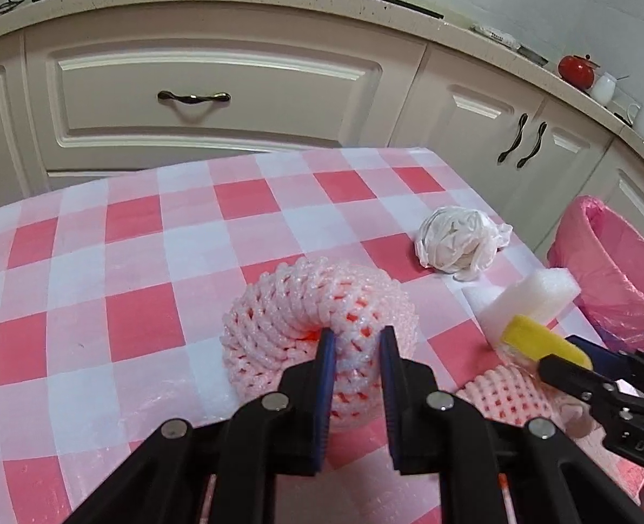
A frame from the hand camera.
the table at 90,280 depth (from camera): 8.8 in
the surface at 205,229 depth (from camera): 11.2 in
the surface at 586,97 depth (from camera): 18.7 in
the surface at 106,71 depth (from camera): 16.2 in
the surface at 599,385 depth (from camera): 4.9 in
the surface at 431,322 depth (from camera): 10.5 in
